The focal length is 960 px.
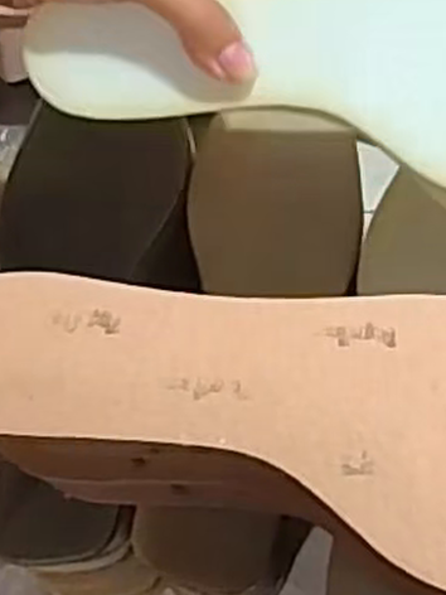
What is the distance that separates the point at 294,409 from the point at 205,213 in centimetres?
18.8

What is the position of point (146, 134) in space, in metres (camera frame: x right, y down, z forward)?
(-0.037, -0.078, 0.457)

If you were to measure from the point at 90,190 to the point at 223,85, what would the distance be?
0.464 ft

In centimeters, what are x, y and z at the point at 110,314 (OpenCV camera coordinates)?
(-3.6, 0.5, 31.5)

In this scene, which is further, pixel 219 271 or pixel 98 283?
pixel 219 271

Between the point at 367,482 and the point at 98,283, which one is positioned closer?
the point at 367,482

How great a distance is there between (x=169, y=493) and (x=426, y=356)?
12.7 cm

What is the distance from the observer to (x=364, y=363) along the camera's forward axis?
0.985ft

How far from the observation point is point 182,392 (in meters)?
0.304

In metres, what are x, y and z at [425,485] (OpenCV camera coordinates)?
(0.059, 0.055, 0.285)

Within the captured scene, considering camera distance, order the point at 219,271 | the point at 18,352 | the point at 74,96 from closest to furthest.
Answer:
1. the point at 18,352
2. the point at 74,96
3. the point at 219,271

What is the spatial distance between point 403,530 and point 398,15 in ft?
0.561

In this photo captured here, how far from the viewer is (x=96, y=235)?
46.4 cm

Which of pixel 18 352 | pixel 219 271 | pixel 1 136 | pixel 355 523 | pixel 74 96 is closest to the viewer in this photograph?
pixel 355 523

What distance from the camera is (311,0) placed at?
331 mm

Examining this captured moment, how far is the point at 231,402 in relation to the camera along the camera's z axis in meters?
0.301

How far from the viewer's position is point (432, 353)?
0.982ft

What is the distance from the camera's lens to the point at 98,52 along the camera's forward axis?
35.1 cm

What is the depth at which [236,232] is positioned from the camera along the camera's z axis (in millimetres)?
469

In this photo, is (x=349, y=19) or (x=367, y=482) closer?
(x=367, y=482)

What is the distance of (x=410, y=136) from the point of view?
0.332 meters

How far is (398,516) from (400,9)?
0.169 m

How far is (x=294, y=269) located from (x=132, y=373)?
0.178 m
